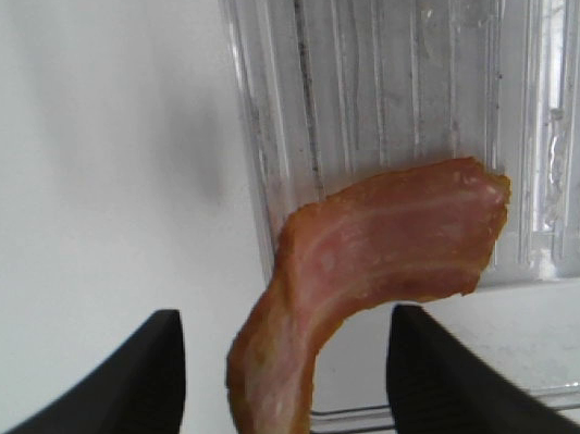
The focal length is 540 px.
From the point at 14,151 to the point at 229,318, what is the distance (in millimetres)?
88

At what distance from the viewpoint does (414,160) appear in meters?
0.170

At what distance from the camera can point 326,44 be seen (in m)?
0.155

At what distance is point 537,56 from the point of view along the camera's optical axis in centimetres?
15.9

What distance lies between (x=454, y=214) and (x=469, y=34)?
0.054m

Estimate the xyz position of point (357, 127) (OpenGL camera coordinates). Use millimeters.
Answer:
(21, 28, -165)

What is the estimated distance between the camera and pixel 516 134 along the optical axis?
0.549 ft

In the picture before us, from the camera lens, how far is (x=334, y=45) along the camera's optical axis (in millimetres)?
156

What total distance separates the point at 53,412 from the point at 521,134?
148 mm

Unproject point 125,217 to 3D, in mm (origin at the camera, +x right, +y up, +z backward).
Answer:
(-53, 0, -174)

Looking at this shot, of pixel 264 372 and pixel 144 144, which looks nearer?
pixel 264 372

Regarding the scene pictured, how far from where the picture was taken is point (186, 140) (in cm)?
16.5

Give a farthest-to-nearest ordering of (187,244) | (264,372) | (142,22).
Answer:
(187,244), (142,22), (264,372)

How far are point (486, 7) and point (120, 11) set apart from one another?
0.340 feet

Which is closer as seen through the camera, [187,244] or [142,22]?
[142,22]

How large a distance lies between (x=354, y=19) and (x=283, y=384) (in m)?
0.101

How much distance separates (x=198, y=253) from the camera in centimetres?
18.0

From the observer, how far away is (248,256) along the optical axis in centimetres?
18.0

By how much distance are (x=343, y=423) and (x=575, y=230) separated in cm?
10.9

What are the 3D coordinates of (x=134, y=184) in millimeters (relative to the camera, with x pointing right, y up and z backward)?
(-49, 10, -170)

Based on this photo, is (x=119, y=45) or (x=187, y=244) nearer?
(x=119, y=45)

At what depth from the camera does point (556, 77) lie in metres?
0.161

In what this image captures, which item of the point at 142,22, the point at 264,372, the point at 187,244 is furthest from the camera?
the point at 187,244
